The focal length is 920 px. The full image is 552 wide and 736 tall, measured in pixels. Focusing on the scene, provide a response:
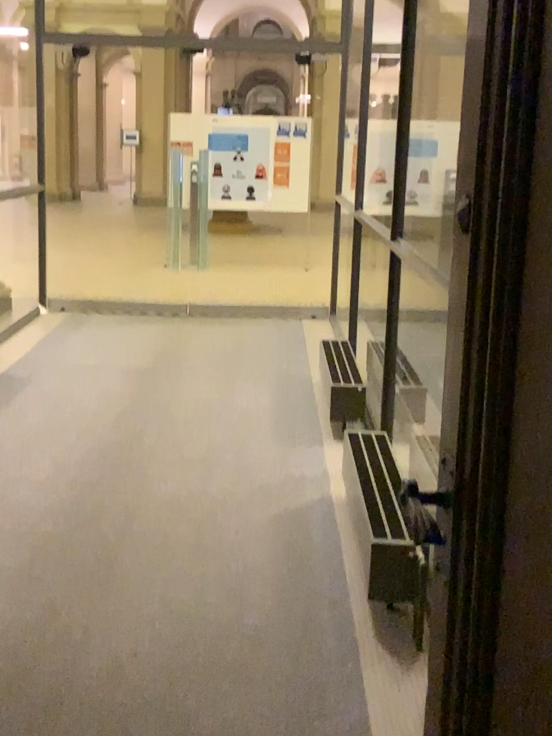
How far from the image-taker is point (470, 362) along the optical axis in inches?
52.9

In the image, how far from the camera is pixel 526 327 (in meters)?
1.13

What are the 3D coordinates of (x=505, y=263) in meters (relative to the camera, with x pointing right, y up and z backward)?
(0.30, 0.14, -1.18)

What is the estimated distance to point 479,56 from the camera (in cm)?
130

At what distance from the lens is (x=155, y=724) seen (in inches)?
104

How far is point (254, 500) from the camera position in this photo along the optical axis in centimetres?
422

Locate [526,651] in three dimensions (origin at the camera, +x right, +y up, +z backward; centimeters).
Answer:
(30, -34, -115)

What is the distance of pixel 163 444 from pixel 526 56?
392cm

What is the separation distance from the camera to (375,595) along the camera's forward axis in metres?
3.25

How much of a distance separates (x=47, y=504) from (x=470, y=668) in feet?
9.79

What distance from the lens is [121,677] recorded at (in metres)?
2.85

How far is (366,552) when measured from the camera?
3358mm

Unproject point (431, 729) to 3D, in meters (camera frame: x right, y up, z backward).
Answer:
(0.26, -0.61, -1.61)

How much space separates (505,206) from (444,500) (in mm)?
523

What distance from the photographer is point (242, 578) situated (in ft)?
11.5
